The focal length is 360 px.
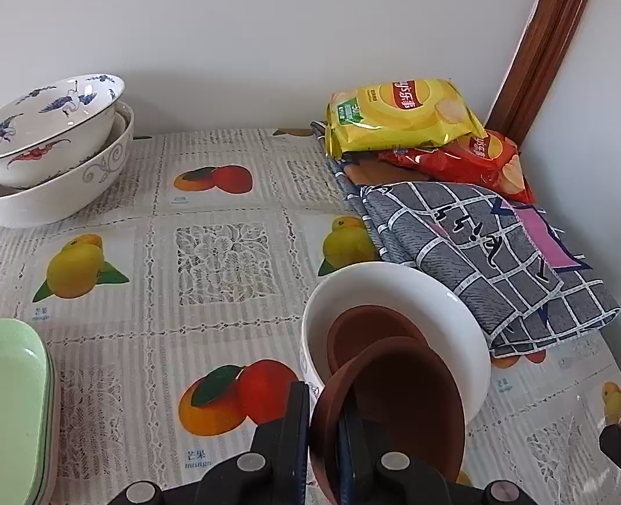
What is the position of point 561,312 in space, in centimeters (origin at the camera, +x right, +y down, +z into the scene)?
(25.7, 5.3, 29.5)

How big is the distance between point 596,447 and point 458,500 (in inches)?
12.35

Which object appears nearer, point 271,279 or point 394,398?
point 394,398

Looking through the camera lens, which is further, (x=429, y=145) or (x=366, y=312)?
(x=429, y=145)

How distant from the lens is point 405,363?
12.2 centimetres

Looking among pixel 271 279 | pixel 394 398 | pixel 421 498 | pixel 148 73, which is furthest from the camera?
pixel 148 73

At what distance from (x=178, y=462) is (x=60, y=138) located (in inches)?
10.33

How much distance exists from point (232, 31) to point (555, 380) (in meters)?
0.52

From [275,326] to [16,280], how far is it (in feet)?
0.78

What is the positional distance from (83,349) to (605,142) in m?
0.69

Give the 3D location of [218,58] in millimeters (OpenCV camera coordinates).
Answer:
(-115, -247, 392)

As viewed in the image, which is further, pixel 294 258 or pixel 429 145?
pixel 429 145

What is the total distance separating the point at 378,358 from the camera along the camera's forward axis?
114 mm

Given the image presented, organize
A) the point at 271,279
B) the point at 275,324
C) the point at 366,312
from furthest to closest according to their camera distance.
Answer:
the point at 271,279 > the point at 275,324 > the point at 366,312

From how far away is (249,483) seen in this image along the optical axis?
6.2 centimetres

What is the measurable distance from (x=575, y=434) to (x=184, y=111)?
57.2 centimetres

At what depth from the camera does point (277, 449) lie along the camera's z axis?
2.98 inches

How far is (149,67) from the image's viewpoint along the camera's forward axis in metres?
0.37

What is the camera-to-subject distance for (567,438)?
22.2 centimetres

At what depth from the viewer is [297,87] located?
17.89 inches

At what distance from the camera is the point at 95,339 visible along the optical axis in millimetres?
220

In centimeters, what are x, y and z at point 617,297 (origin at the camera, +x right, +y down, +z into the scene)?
(47.0, 4.9, 39.4)

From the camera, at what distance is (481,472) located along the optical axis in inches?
7.86
